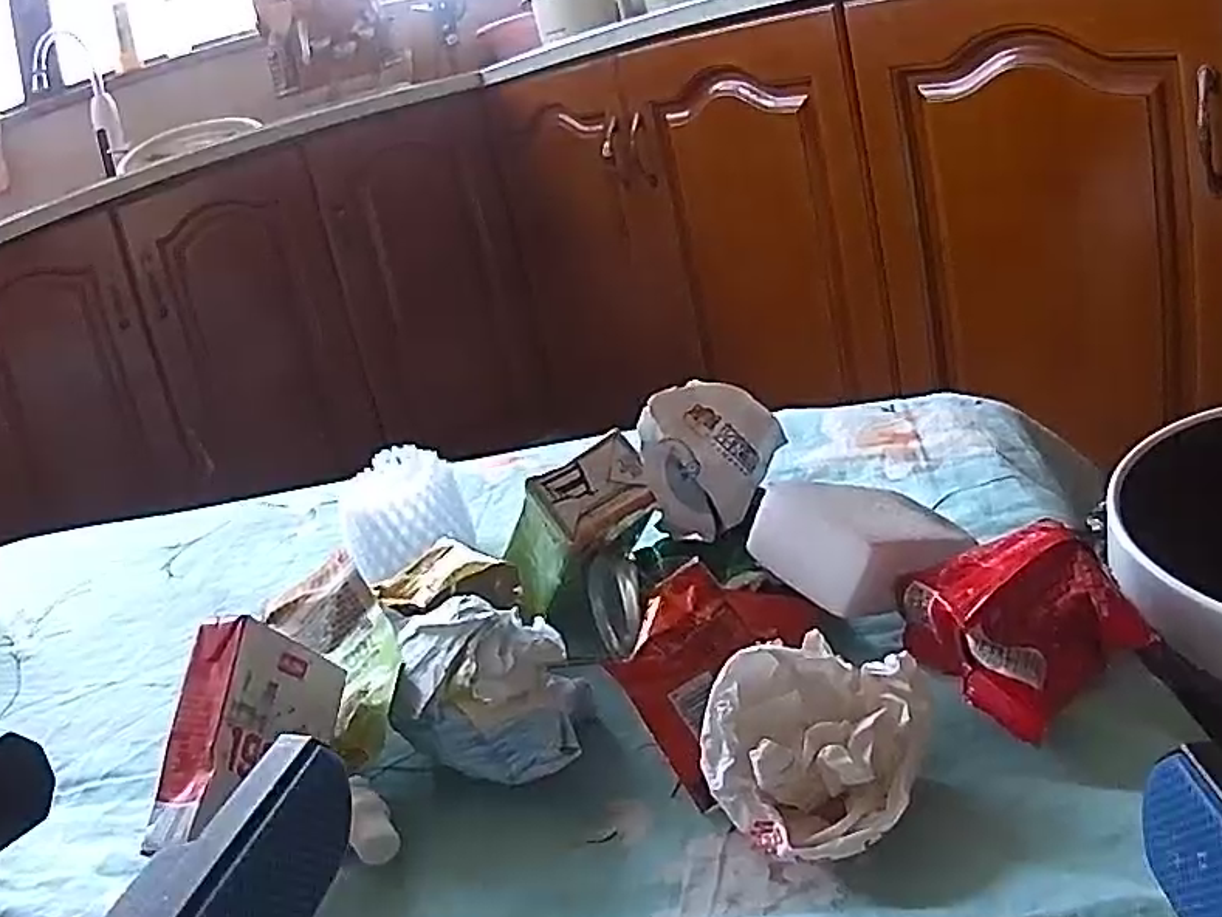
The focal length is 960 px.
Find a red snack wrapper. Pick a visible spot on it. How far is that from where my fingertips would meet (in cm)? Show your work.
Where the fingertips would meet: at (747, 732), depth ≈ 12.9 cm
Red snack wrapper: at (1026, 618), depth ≈ 28.2 cm
Ahead = object depth - fingertip depth = 28.2 - 12.9 = 15.3 cm
Right of the fingertips ≈ 8.7 cm
Down from the fingertips ≈ 0.9 cm
Distance = √(ahead² + right² + down²) = √(15.3² + 8.7² + 0.9²) = 17.6 cm
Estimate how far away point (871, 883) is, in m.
0.241
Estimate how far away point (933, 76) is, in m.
0.911
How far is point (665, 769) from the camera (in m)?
0.305
